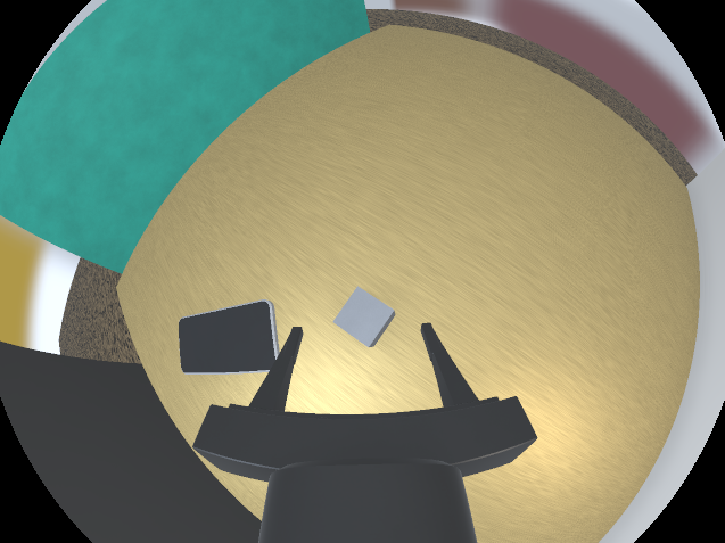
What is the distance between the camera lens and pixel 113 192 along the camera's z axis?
26.4cm

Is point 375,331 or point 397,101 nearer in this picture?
point 375,331

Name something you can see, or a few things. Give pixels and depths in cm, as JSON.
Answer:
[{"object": "block", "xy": [364, 318], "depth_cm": 17.4}, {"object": "phone", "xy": [230, 339], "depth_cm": 21.3}]

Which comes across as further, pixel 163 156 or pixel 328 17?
pixel 328 17

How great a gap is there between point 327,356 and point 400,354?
0.210 feet

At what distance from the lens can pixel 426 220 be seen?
22.4 centimetres

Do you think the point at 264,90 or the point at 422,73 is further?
the point at 264,90

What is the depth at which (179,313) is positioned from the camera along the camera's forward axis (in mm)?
244

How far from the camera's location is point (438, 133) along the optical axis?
0.256m

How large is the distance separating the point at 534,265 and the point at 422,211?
0.126m

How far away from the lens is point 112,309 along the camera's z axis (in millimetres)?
1392

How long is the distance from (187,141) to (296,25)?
379mm

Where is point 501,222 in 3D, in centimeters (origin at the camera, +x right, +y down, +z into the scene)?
(14.1, -4.9, 21.0)

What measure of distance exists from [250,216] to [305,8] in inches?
22.35

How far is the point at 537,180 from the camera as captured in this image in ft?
0.711

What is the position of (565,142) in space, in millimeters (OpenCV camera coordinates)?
(300, -190, 226)

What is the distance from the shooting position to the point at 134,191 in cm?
30.9

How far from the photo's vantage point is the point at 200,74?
0.911 feet
